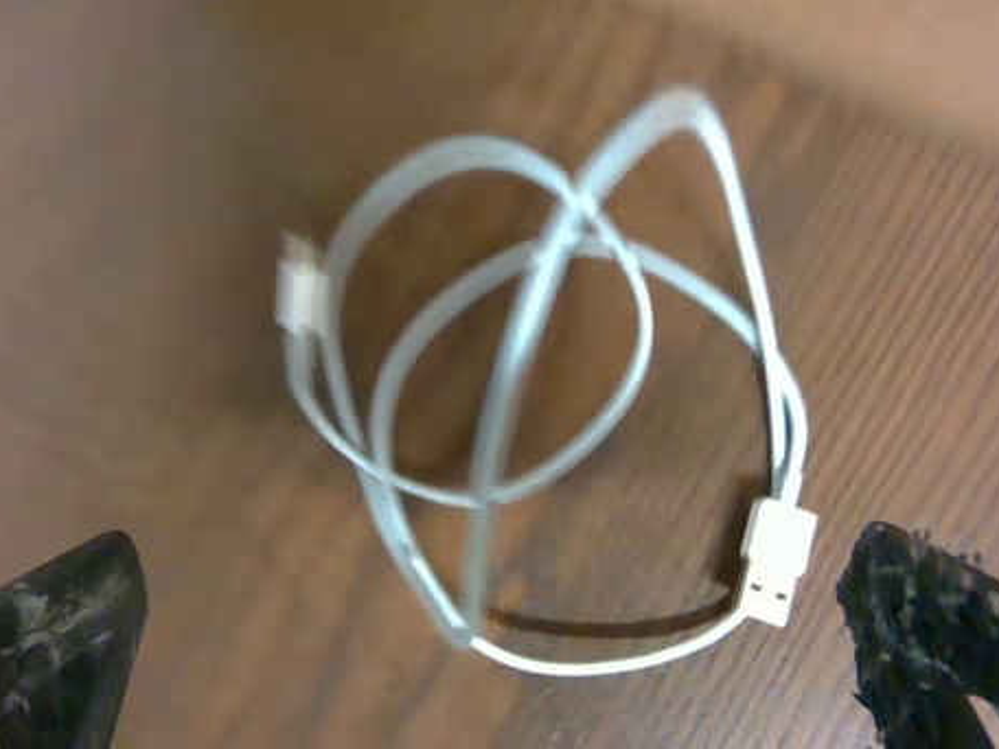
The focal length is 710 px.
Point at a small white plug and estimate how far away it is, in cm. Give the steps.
Pixel: (781, 528)
Endpoints: (757, 618), (788, 506)
Size in the image = √((788 − 757)² + (618 − 506)²) = 116 px
Real size ≈ 2.9 cm
Distance from the camera = focal length × real size / size in the image = 710 × 2.9 / 116 = 17.8 cm
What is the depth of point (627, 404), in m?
0.191
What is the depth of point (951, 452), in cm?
17.7
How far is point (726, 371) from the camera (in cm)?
19.0
